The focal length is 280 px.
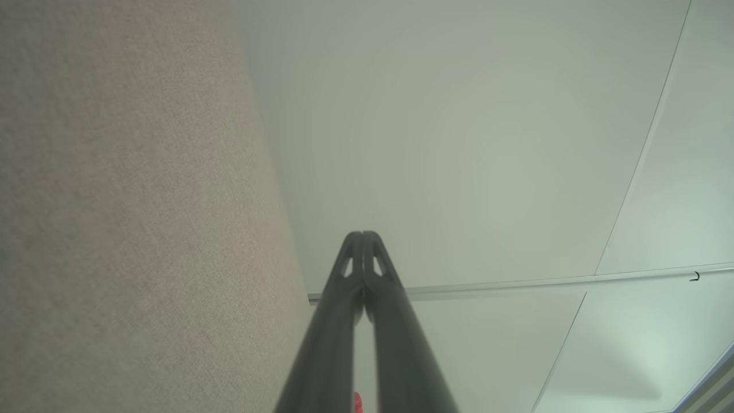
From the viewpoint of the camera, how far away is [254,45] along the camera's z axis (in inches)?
23.59

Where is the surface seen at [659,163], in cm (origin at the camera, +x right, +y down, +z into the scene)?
(72.0, -14.0, 66.0)

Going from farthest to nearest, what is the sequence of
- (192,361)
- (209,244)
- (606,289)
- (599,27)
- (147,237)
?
(606,289), (599,27), (209,244), (192,361), (147,237)

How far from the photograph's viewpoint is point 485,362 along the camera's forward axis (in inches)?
43.35

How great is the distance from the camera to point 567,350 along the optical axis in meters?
1.028

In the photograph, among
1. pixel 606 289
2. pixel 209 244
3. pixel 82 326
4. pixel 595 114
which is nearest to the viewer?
pixel 82 326

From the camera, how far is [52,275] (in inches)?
4.57

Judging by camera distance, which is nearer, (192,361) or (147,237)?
(147,237)

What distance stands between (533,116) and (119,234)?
77.3 centimetres

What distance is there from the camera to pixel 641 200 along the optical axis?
712 millimetres

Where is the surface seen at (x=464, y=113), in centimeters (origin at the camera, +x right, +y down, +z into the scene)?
(23.3, -25.5, 67.2)

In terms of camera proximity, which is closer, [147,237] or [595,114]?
[147,237]

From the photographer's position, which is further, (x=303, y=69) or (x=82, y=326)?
(x=303, y=69)

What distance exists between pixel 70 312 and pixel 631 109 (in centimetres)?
92.3

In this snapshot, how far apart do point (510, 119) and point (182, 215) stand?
70.8cm

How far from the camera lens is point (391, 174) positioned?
754 millimetres

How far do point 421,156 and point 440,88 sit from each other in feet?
0.541

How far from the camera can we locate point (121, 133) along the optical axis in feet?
0.510

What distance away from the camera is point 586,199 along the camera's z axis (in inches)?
28.58

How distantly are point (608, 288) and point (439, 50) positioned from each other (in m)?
0.893

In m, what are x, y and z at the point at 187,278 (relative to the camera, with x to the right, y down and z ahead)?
(-0.130, 0.042, 0.201)

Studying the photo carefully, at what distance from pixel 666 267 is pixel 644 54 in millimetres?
650

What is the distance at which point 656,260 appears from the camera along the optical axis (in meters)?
0.809
